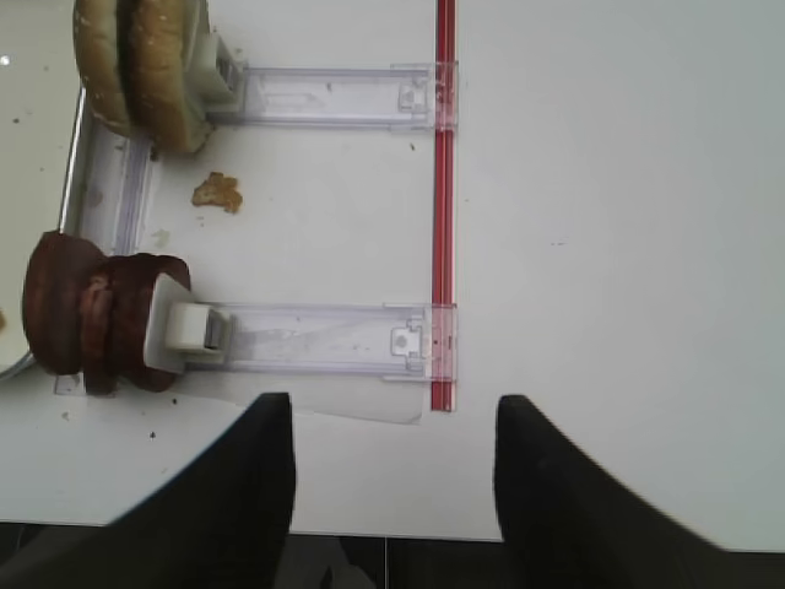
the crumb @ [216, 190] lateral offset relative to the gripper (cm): 9.3 to the left
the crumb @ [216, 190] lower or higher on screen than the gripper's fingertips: higher
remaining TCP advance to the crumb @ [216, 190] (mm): 212
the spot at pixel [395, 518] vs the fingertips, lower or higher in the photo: lower
